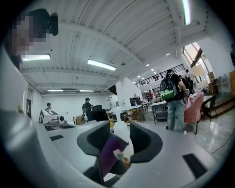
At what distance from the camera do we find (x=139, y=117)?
7.590ft

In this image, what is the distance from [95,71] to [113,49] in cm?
163.2

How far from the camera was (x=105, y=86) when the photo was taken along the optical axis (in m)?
5.208

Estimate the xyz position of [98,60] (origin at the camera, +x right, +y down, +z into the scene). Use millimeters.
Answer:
(-865, -1461, 2121)

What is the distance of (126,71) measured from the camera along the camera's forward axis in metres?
3.282

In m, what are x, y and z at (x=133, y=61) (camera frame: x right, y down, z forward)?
(0.739, -1.683, 2.517)

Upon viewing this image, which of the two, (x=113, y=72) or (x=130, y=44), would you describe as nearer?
(x=130, y=44)

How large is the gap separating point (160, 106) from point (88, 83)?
4666 millimetres

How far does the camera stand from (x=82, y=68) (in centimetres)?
229.5

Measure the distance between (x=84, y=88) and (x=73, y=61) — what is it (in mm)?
3024

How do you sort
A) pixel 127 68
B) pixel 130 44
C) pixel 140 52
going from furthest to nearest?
pixel 127 68 > pixel 140 52 > pixel 130 44

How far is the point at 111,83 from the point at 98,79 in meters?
1.194

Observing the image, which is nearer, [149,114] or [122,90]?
[149,114]

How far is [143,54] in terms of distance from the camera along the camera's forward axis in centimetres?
209.8

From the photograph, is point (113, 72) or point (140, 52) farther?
point (113, 72)

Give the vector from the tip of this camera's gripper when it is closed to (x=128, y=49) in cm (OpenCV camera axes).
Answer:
(38.7, -180.6, 167.0)

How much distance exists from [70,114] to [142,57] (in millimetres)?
6439

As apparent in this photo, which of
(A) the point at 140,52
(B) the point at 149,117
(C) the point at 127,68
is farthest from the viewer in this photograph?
(C) the point at 127,68

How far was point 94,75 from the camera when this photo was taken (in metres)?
2.872

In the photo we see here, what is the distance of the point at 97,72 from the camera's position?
2.972 m

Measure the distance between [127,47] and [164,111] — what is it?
113.73 inches

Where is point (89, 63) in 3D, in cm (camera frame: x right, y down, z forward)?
(-105.5, -111.4, 173.0)

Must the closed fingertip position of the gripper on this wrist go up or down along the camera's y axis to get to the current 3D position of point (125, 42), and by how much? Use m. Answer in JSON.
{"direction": "up", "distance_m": 1.825}

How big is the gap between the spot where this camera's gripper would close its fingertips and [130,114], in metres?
3.148

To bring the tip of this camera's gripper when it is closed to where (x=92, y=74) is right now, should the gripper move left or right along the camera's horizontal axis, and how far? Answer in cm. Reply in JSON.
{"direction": "left", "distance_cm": 145.2}

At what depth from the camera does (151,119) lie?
2.267 meters

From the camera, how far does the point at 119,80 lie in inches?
152.08
